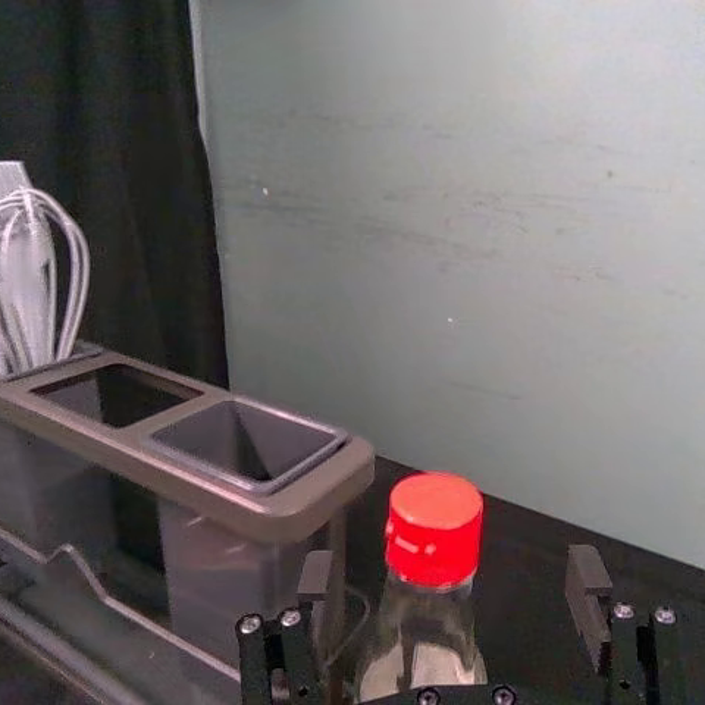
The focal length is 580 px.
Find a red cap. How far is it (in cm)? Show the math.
Position in the image: (434, 525)
Edges: (428, 585), (438, 473)
Apparent size = sqrt((438 - 428)^2 + (585 - 473)^2) = 112 px
Actual size ≈ 3.3 cm
Distance from the camera = focal length * actual size / apparent size = 580 * 3.3 / 112 = 17.1 cm
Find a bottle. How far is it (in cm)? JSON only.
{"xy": [420, 645], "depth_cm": 17.8}
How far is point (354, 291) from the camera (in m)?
0.85
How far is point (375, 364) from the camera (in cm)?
87.3
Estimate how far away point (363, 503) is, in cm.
47.0
